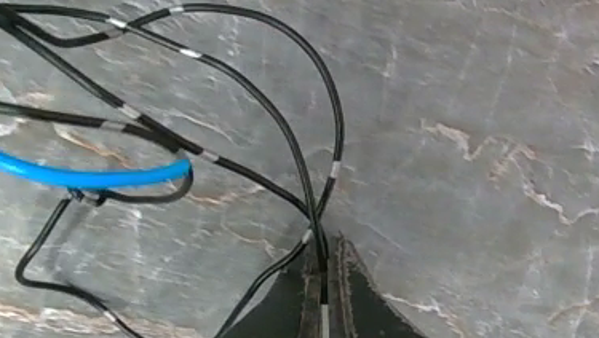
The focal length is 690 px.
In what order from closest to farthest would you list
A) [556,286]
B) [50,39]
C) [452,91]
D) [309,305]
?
[309,305], [50,39], [452,91], [556,286]

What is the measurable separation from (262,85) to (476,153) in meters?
0.052

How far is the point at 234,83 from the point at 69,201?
0.131 feet

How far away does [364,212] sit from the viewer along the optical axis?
0.154 m

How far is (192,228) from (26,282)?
0.035 m

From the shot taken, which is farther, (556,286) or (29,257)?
(556,286)

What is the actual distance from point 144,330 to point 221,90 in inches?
2.20

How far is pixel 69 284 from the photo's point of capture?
0.144 metres

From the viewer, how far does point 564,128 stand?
158 millimetres

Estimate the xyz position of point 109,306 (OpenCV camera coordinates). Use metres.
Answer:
(-0.040, 0.029, 0.148)

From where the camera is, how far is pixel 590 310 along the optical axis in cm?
17.9

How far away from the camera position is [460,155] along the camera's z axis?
0.154 metres

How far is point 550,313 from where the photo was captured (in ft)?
0.578

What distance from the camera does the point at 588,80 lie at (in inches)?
6.10

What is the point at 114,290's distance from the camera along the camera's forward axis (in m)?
0.147

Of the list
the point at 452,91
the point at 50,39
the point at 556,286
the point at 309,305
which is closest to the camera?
the point at 309,305

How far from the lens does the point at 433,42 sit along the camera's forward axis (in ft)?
0.471

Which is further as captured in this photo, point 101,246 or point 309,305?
point 101,246

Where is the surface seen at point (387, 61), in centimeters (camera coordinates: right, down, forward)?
(1.8, -2.2, 14.3)

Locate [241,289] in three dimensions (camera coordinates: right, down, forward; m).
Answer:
(-0.012, 0.027, 0.153)

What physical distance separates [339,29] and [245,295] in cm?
6.1
